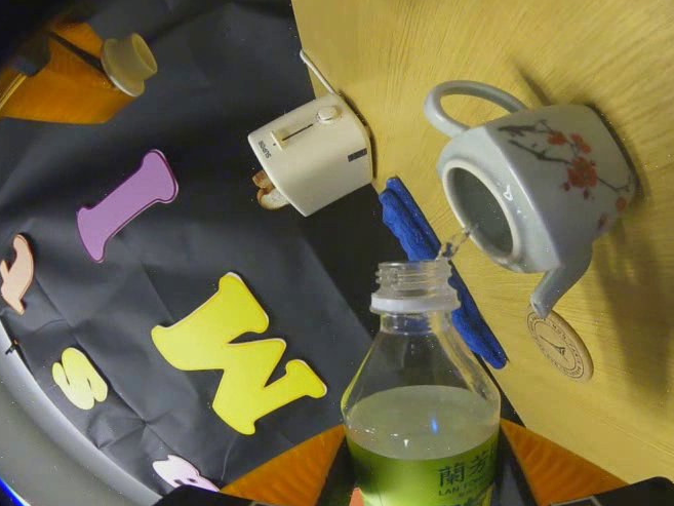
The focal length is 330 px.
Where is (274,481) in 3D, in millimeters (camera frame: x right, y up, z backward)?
(-26, -82, -82)

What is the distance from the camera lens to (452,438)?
0.082 metres

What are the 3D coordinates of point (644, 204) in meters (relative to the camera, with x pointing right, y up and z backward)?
(0.137, 0.032, -0.101)

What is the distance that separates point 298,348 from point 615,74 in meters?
0.669

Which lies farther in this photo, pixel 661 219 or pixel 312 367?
pixel 312 367

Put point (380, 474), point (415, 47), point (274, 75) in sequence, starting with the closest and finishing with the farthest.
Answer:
point (380, 474) < point (415, 47) < point (274, 75)

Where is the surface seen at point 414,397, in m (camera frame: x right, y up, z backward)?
(0.023, -0.052, -0.092)

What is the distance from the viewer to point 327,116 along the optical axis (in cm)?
42.3

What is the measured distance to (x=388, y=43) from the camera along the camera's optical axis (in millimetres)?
244

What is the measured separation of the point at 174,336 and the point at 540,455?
0.743 meters

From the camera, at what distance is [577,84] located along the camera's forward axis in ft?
0.334

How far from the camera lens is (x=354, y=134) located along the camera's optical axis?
0.426m

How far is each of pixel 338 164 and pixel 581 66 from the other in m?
0.364

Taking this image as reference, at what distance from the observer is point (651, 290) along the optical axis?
0.379 feet

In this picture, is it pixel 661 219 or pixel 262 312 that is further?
pixel 262 312

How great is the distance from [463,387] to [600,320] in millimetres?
174

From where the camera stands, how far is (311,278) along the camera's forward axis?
63.3cm

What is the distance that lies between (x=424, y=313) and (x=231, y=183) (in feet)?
2.069

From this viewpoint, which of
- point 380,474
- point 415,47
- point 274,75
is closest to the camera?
point 380,474

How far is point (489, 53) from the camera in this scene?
144mm

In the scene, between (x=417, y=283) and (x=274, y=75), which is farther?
(x=274, y=75)

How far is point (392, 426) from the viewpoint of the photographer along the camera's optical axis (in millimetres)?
89

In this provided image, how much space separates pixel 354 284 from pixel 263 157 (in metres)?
0.324
